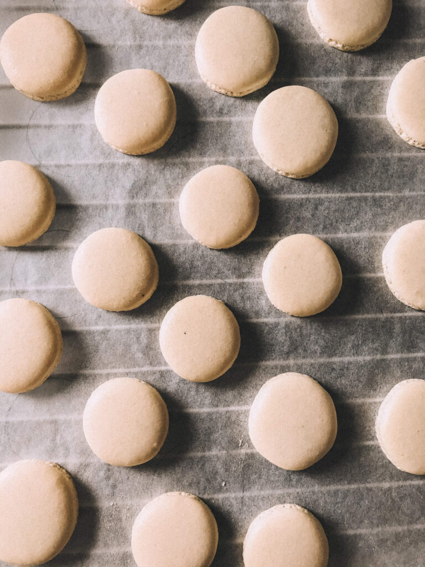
The width of the beige macaron at <292, 422> is 4.2 cm.
